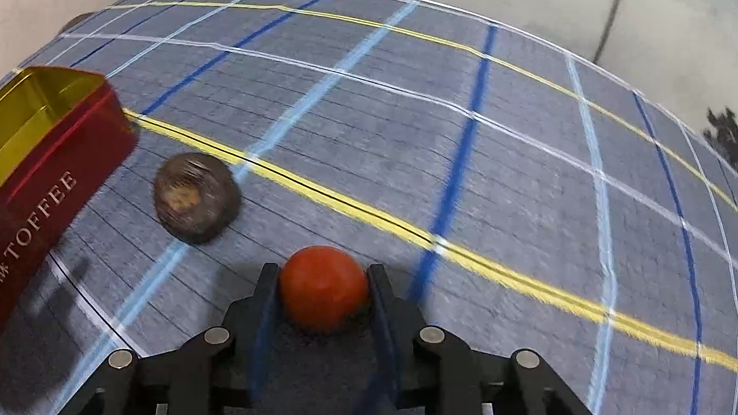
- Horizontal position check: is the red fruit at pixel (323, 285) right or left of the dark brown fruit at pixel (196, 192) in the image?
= right
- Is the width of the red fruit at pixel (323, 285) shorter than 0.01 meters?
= no
